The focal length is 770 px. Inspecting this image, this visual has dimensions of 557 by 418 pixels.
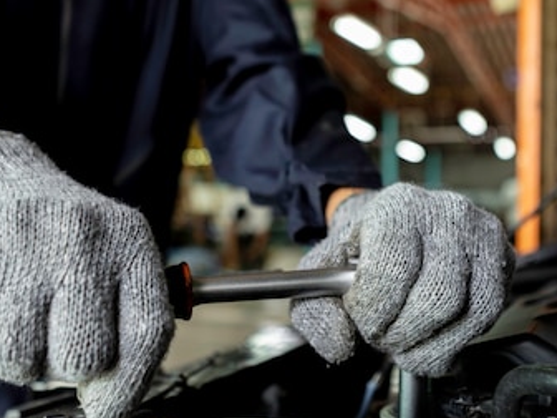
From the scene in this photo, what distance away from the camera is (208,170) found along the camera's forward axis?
1480 cm

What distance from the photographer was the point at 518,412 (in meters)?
0.65

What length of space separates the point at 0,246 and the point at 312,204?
1.95 ft

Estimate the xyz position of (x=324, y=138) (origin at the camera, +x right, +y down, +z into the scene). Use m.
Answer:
(0.07, -0.11, 1.22)

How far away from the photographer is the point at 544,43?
265 cm

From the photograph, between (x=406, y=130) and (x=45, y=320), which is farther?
(x=406, y=130)

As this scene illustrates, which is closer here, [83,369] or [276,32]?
[83,369]

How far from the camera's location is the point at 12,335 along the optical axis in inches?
22.8

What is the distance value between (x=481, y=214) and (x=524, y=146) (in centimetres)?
196

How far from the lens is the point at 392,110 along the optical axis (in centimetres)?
1517

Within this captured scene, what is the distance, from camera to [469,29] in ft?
35.8

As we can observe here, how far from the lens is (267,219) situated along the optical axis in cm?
982

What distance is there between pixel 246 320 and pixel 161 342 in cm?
483

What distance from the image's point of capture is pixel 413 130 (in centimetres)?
1607

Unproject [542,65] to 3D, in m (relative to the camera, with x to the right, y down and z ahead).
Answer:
(0.89, -0.48, 2.63)

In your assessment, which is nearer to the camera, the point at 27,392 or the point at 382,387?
the point at 382,387

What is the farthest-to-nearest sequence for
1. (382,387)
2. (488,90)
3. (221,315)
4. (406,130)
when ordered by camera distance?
(406,130) > (488,90) > (221,315) > (382,387)

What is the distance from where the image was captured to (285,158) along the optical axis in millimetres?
1222

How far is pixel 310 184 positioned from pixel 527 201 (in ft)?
5.51

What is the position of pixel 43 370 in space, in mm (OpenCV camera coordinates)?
(-188, 129, 612)

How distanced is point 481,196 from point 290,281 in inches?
704

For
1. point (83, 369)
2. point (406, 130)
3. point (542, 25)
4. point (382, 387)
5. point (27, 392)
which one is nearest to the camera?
point (83, 369)

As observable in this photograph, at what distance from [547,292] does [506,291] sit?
17.4 inches
